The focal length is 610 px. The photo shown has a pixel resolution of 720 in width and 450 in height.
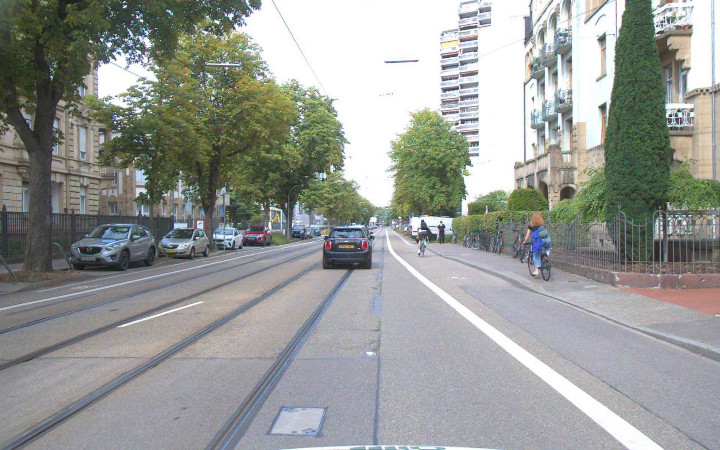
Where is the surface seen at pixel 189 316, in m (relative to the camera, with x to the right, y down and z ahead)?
(-2.93, 1.51, 10.08)

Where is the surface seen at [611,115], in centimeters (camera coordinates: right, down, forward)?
(638, -262, 1575)

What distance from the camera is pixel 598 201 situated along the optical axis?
1702 centimetres

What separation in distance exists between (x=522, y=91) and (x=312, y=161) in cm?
2153

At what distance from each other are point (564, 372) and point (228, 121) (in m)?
29.9

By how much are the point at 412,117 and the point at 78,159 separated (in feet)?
150

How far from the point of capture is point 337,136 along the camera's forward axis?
7025 centimetres

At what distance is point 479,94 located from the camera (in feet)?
255

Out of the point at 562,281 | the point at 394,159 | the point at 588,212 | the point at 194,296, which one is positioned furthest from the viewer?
the point at 394,159

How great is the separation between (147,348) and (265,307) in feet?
12.3

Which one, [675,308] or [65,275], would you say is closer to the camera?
[675,308]

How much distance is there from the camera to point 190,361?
22.2 ft

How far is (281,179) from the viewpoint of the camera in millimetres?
65310

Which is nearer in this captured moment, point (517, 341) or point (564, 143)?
point (517, 341)

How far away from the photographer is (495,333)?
861cm

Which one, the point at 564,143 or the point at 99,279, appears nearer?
the point at 99,279

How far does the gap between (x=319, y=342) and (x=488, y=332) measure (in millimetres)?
2551

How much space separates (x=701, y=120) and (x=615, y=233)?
28.6 feet

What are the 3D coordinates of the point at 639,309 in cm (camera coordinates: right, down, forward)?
(488, 149, 1077)

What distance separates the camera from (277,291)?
1381 centimetres

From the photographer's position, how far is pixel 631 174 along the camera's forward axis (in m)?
14.9

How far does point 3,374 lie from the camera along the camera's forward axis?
20.4ft

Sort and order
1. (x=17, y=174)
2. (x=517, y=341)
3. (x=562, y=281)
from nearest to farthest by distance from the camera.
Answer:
1. (x=517, y=341)
2. (x=562, y=281)
3. (x=17, y=174)
